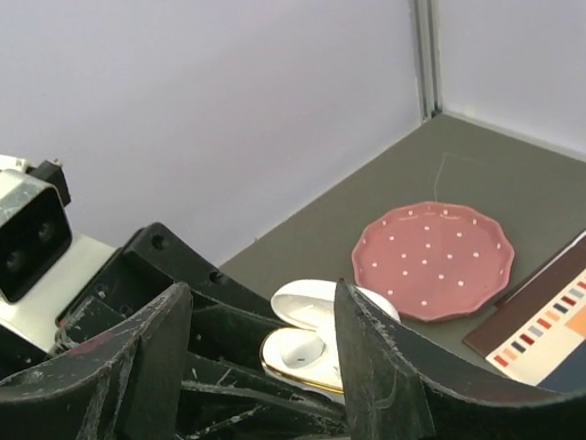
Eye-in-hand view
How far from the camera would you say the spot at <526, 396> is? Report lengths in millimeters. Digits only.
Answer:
61
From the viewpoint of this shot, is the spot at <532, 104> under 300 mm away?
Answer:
nope
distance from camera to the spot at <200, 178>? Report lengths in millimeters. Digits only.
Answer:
678
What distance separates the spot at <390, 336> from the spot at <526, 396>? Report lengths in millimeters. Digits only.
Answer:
39
